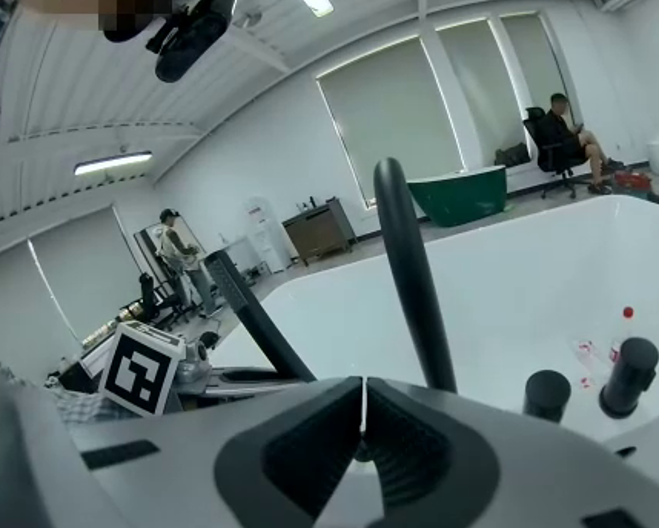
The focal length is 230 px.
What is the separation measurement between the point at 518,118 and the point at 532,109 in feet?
1.152

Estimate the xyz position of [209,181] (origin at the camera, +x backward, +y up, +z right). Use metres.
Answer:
(-3.945, 1.487, -2.224)

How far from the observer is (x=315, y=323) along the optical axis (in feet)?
3.158

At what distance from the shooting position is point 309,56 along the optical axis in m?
2.482

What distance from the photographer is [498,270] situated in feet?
2.272

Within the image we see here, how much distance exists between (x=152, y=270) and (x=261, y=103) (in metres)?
3.377

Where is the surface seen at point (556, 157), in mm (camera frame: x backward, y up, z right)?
(-1710, 1224, 2513)

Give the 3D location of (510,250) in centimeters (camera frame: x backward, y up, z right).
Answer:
(-65.9, 4.5, 63.0)

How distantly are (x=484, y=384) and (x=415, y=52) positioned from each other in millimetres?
3802

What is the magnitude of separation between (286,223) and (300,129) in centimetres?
143.4

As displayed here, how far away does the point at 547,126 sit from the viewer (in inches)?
67.72

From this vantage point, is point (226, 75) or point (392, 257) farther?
point (226, 75)

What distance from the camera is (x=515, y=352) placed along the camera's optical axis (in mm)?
666

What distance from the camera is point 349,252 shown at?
328.8 cm

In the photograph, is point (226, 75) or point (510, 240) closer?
point (510, 240)

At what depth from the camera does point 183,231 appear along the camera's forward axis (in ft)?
14.271

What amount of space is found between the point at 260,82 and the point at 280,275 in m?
2.945

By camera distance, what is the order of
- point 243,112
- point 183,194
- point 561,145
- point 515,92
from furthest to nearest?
point 183,194, point 243,112, point 515,92, point 561,145

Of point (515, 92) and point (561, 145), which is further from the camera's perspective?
point (515, 92)

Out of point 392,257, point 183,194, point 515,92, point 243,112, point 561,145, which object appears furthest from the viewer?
point 183,194

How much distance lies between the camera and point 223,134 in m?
3.511

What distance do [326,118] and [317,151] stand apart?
49.2cm

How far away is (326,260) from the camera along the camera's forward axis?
11.186ft
